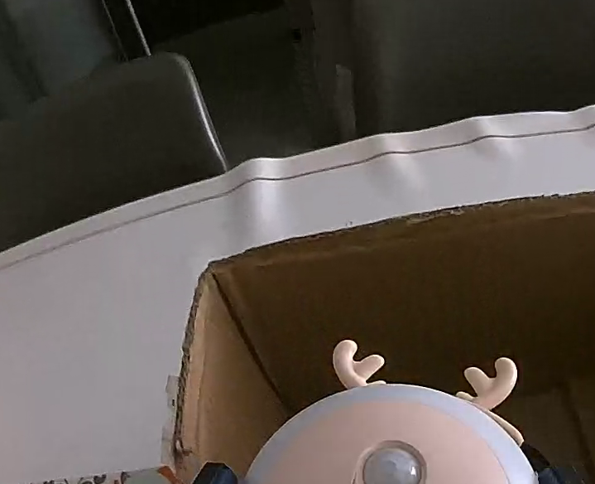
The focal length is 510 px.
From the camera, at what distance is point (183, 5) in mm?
2905

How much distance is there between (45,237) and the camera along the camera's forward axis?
0.543m

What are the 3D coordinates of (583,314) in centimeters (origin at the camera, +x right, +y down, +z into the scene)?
(13.3, 3.0, 21.0)

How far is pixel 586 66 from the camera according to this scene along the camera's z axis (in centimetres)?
58.2

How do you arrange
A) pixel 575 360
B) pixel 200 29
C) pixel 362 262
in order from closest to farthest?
pixel 362 262
pixel 575 360
pixel 200 29

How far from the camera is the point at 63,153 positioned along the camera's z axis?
0.560 meters

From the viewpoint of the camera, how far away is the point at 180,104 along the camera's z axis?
1.738 feet

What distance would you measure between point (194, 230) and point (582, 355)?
0.343 metres

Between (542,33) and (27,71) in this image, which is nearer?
(542,33)

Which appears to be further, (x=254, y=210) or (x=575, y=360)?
(x=254, y=210)

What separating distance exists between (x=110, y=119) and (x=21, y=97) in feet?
3.709

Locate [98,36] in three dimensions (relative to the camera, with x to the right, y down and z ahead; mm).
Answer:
(-584, -605, 1306)

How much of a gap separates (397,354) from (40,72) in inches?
59.86

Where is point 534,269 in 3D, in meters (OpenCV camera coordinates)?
(0.095, 0.009, 0.191)

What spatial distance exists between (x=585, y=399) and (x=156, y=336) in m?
0.309

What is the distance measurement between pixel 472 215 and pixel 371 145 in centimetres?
31.8

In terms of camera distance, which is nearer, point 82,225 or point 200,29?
point 82,225

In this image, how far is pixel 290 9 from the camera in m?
1.432

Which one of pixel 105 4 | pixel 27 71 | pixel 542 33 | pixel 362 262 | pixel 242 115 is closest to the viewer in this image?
pixel 362 262

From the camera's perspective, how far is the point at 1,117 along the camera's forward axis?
1425 millimetres

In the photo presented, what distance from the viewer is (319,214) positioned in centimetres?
43.5

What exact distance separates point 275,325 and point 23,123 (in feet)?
1.680

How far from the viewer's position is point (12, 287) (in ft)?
1.637
